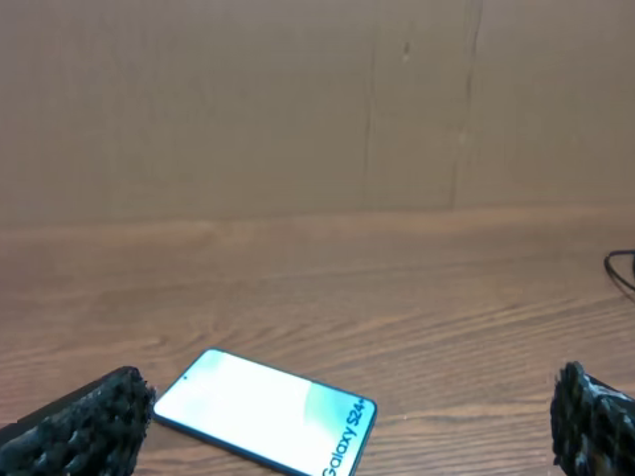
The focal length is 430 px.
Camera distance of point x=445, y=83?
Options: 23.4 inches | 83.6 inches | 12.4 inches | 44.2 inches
23.4 inches
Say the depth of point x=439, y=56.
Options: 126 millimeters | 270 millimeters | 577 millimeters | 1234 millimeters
577 millimeters
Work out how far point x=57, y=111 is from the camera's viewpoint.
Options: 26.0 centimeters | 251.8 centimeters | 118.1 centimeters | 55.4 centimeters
55.4 centimeters
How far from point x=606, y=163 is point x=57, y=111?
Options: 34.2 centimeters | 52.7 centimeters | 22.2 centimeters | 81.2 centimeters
81.2 centimeters
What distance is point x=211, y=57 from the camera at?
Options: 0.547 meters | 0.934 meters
0.547 meters
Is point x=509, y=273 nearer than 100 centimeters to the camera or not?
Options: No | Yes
Yes
